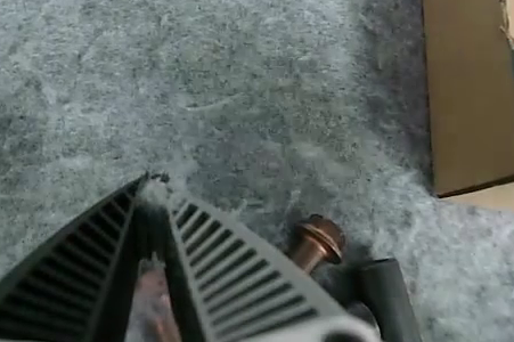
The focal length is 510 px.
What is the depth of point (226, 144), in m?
0.199
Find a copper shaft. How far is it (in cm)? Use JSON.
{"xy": [162, 326], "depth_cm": 17.2}
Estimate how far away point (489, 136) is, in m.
0.186
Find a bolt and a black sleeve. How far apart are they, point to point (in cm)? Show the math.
Bolt: at (319, 241), depth ≈ 18.1 cm
Black sleeve: at (391, 303), depth ≈ 17.8 cm
Difference across the image ≈ 3.2 cm
Depth difference = 18.1 - 17.8 = 0.3 cm
Total distance = sqrt(difference across the image^2 + depth difference^2) = sqrt(3.2^2 + 0.3^2) = 3.2 cm
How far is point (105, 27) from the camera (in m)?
0.206
